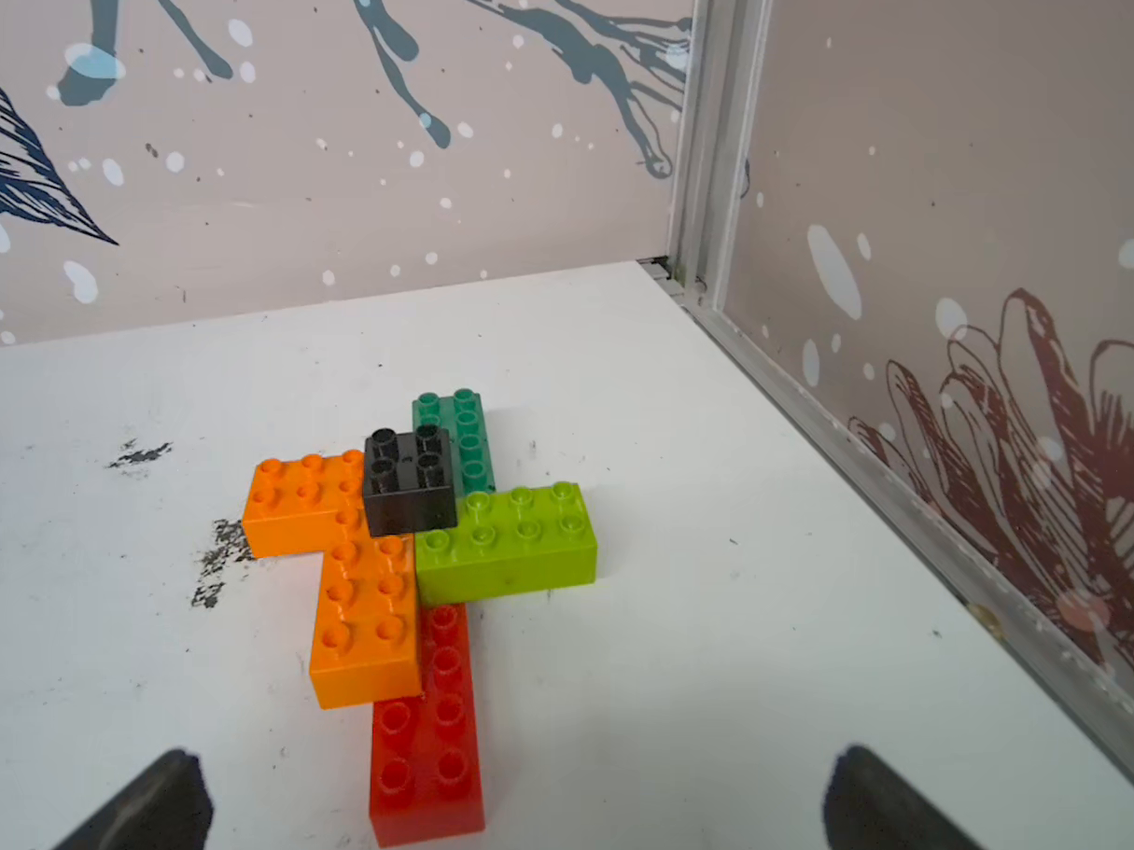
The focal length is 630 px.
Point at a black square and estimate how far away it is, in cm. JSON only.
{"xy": [411, 482], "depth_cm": 22.4}
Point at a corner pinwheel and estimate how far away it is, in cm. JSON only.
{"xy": [383, 608], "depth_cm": 20.3}
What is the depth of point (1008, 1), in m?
0.251
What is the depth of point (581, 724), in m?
0.212
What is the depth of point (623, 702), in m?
0.218
